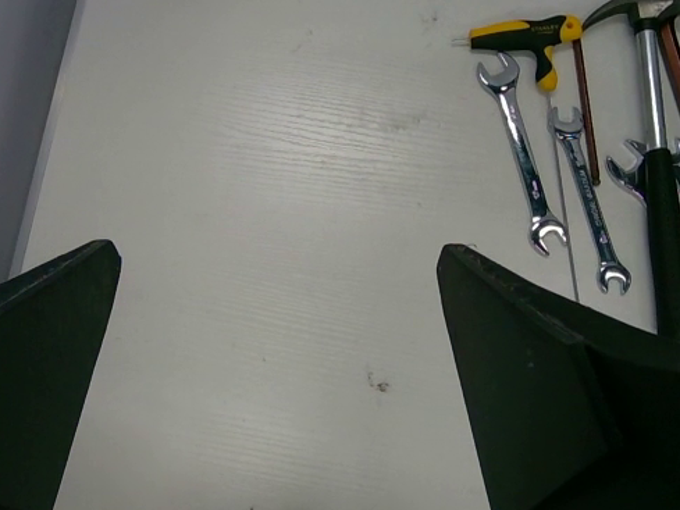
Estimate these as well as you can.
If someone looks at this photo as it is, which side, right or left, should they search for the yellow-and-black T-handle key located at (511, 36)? right
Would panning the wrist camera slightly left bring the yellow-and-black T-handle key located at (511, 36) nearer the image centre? no
